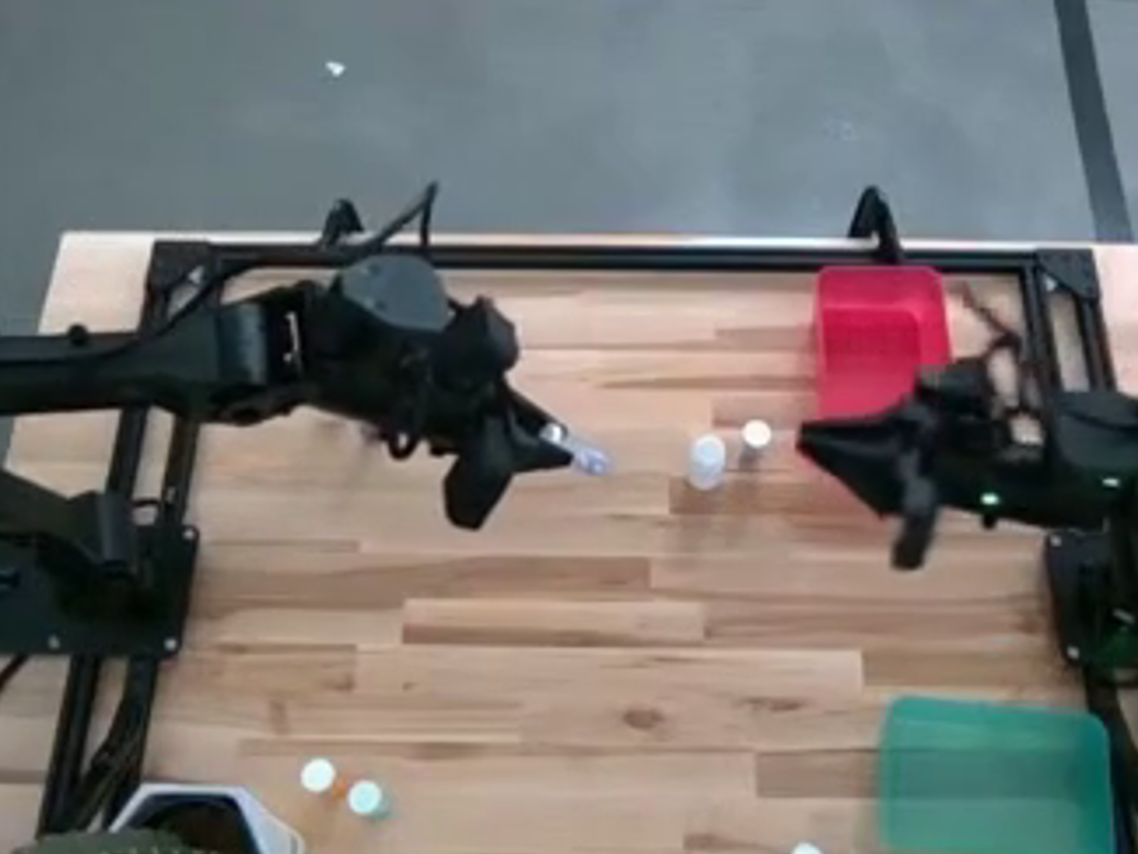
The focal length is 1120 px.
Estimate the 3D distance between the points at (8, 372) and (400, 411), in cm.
24.4
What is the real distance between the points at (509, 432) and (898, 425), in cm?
27.8
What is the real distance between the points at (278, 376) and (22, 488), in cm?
26.7
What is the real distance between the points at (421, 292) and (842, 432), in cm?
31.7
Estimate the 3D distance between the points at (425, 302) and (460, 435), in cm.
12.0
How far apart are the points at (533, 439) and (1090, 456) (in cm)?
37.7
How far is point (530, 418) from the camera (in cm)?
85.9
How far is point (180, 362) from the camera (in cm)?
70.3
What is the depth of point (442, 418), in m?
0.790
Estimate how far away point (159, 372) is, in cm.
69.8
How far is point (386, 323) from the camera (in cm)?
69.7
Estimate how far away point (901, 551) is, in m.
0.724
